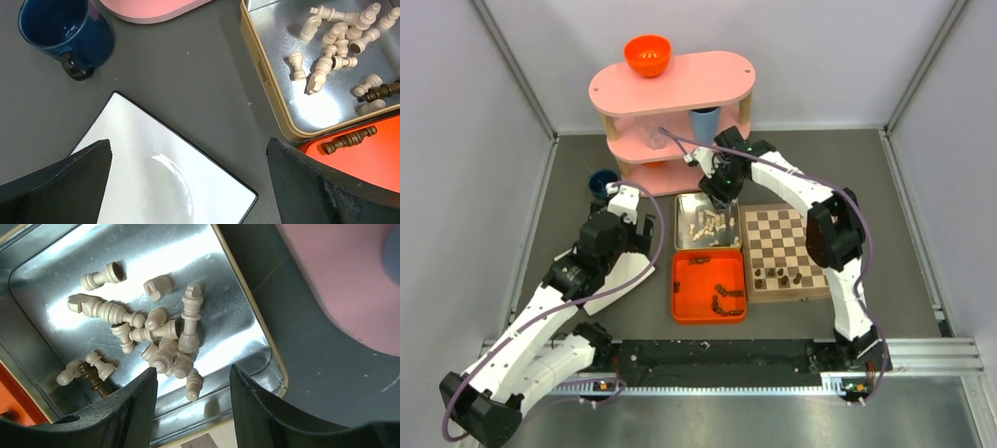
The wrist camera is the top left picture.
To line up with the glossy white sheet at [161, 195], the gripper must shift left.
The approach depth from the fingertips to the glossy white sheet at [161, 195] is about 4.7 cm.
